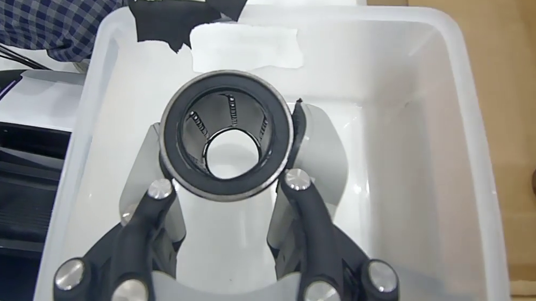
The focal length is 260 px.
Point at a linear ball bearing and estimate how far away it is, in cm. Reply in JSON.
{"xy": [226, 83], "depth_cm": 11.1}
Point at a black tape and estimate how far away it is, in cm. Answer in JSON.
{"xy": [183, 20], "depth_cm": 14.5}
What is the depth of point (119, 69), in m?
0.161
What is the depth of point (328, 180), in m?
0.097
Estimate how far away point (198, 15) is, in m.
0.142
